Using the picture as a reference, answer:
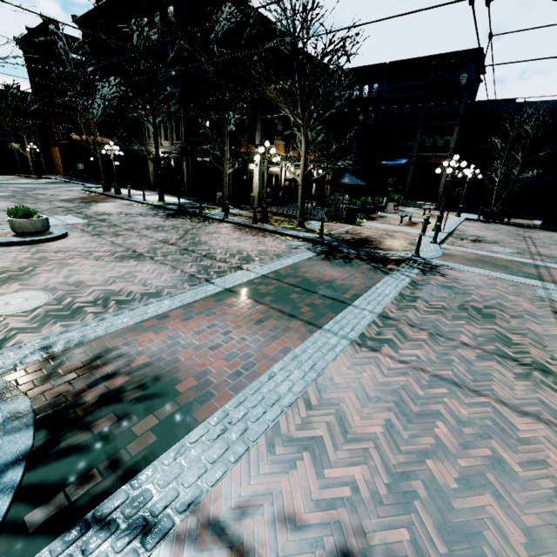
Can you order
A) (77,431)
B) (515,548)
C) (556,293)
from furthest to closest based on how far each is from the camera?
(556,293) → (77,431) → (515,548)

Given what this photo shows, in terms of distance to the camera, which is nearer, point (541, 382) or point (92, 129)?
point (541, 382)

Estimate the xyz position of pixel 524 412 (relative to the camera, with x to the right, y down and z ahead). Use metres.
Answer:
(3.08, 1.69, 3.49)

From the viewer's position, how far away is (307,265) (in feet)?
27.6

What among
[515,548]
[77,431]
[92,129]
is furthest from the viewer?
[92,129]

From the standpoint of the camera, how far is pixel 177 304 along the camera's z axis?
5609 millimetres

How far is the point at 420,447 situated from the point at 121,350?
4088 mm

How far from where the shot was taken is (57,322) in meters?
4.75

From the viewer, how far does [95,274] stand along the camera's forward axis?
680 cm

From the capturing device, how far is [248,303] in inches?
230

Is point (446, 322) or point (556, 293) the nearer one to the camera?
point (446, 322)

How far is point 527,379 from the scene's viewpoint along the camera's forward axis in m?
4.09

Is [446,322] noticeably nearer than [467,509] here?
No

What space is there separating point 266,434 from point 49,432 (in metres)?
2.23

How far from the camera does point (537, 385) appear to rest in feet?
13.1

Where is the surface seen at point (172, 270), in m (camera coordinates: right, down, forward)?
(-2.81, -0.22, 7.40)

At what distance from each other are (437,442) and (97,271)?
7.71m

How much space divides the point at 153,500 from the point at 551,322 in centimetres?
775

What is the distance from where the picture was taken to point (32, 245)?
28.3ft

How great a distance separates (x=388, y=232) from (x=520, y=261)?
5.13m

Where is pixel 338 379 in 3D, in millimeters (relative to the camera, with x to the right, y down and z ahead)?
(839, 1394, 3861)

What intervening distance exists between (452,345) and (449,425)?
1.98 meters

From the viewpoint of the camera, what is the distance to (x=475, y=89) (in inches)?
1062
